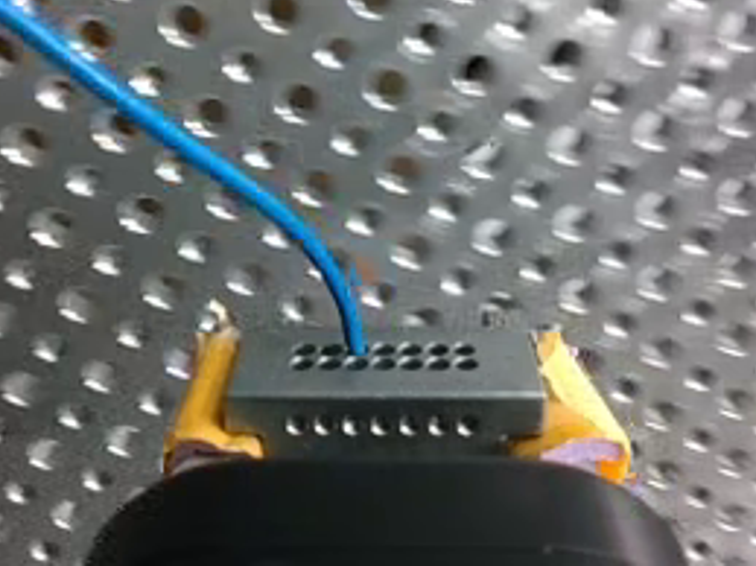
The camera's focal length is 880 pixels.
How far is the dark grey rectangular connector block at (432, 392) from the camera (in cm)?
11.5
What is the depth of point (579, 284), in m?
0.220
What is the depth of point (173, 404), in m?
0.223
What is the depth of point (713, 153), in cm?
20.9
